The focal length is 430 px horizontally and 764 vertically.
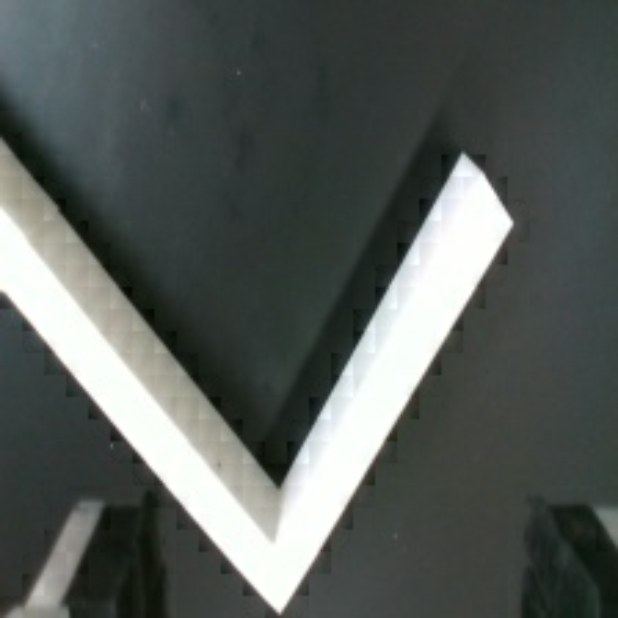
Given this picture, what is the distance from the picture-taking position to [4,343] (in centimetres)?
24.9

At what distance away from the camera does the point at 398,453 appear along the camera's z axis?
0.261 metres

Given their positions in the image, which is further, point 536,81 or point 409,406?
point 409,406

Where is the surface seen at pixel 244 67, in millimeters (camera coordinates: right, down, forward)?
(-35, -67, 218)

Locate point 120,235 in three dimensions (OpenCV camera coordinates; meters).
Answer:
(-0.105, -0.021, 0.237)

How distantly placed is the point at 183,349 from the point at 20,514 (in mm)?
125

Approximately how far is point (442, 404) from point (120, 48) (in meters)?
0.204

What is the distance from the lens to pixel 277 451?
0.262 metres

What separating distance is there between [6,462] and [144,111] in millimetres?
153

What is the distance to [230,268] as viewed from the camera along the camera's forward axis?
0.239 metres

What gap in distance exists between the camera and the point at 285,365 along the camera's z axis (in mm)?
251

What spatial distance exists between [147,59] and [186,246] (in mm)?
56

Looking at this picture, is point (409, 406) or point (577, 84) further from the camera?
point (409, 406)

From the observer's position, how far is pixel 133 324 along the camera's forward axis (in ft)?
0.780

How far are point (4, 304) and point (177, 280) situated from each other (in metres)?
0.098

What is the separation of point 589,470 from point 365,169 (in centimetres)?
17.1

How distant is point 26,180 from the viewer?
0.224m

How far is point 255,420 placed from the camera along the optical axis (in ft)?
0.846

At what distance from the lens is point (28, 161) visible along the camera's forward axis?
0.752ft

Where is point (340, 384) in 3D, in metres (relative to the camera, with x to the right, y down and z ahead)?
(0.016, 0.026, 0.249)

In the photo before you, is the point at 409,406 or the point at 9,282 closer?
the point at 9,282
